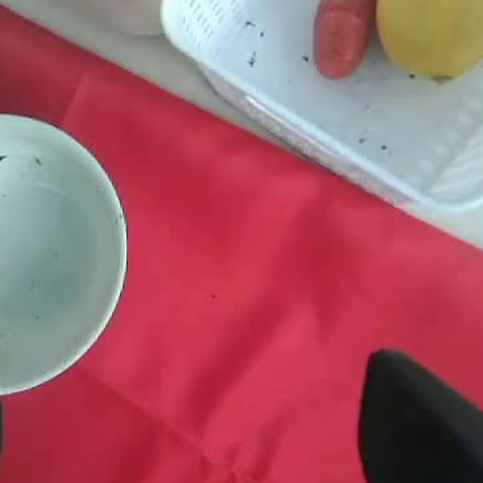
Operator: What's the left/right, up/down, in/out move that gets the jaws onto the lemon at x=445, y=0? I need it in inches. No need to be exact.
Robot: right: 4 inches / up: 2 inches / forward: 8 inches
